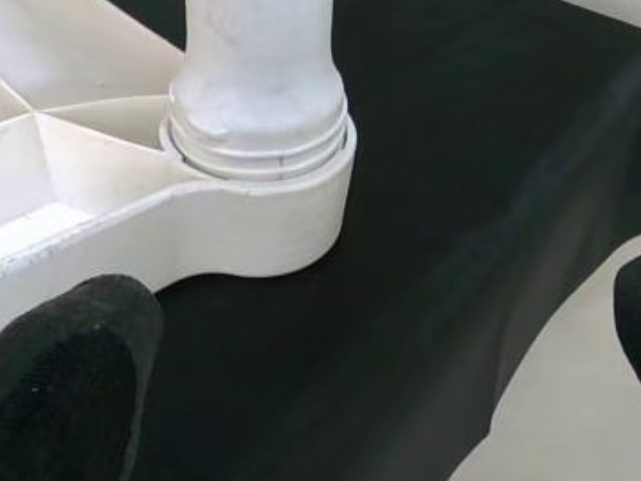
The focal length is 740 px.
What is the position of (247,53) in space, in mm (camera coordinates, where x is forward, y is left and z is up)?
(220, 22, 57)

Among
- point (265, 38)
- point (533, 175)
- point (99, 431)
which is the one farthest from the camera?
point (533, 175)

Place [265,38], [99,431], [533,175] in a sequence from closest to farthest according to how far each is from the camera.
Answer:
[99,431] → [265,38] → [533,175]

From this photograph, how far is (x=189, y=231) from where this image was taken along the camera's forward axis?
0.233 metres

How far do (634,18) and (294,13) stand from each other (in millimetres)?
281

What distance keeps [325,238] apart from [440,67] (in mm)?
156

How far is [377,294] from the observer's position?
0.252 meters

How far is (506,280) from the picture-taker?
0.940ft

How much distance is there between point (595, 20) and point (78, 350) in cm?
40.9

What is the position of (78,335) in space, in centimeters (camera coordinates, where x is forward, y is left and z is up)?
(8.0, 2.6, -1.0)

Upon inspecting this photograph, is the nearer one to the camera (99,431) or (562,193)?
(99,431)

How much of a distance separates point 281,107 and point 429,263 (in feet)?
0.270

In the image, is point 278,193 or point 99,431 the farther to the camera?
point 278,193

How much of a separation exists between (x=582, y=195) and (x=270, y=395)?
191 mm

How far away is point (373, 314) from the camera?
0.810 feet

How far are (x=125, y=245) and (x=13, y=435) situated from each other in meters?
0.154

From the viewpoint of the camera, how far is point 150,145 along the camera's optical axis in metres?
0.265

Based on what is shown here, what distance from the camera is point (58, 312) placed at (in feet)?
0.272

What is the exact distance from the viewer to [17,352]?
0.075 meters

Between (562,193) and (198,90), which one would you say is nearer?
(198,90)

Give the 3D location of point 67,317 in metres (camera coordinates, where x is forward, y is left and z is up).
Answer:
(0.082, 0.028, -0.009)

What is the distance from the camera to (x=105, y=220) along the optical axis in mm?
206

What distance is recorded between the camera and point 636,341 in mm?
93
